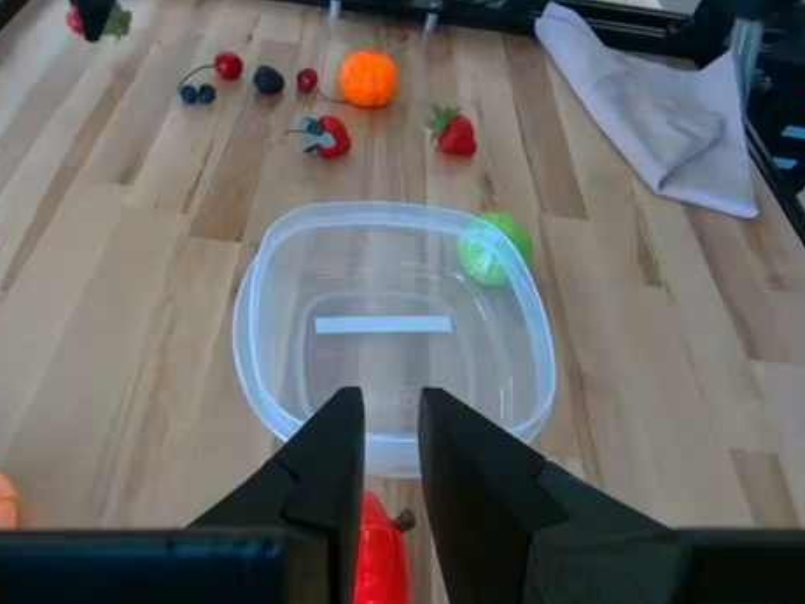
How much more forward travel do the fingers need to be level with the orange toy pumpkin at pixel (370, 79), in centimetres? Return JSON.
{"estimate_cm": 43.6}

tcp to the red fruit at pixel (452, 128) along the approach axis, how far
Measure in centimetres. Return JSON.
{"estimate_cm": 39.8}

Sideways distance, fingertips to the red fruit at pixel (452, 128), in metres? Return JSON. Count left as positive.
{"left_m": -0.073}

